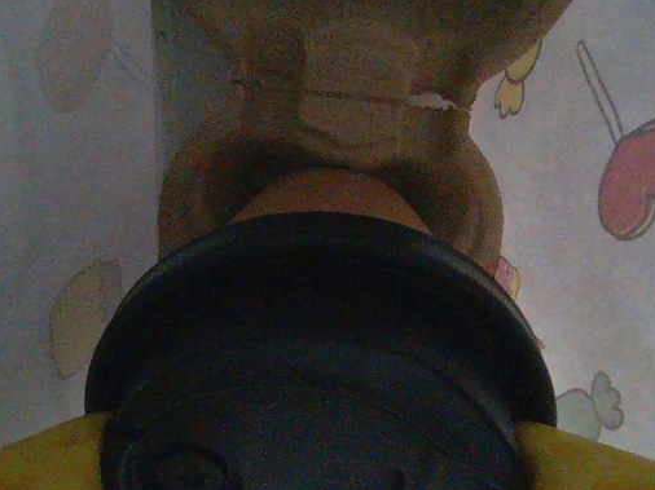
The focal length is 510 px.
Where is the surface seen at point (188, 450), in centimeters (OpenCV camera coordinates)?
(-2.1, 3.0, 7.2)

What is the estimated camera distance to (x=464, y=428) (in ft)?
0.225

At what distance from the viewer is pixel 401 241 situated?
77mm

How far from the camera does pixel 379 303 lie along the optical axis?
0.244 feet

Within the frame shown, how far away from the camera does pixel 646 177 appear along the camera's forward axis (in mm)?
118

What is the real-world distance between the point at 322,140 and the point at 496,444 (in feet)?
0.327

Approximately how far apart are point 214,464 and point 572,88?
0.138 m

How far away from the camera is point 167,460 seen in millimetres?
73

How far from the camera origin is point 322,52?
139mm

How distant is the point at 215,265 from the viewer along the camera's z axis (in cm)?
7.7

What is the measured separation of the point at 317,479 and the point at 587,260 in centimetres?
9.8

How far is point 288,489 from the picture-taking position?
7.5 cm

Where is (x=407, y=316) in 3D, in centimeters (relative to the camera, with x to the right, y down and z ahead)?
(1.2, 1.0, 7.4)

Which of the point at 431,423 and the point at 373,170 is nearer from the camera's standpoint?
the point at 431,423

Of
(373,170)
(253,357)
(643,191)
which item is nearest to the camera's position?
(253,357)

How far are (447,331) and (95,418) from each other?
2.47 inches

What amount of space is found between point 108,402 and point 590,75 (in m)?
0.142

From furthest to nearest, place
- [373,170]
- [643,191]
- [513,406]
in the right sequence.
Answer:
[373,170] → [643,191] → [513,406]

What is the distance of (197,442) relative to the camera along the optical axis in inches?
2.82

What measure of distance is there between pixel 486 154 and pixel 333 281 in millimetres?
135

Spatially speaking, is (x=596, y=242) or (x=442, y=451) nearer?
(x=442, y=451)

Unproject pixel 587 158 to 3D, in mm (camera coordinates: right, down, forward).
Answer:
(70, -23, 138)
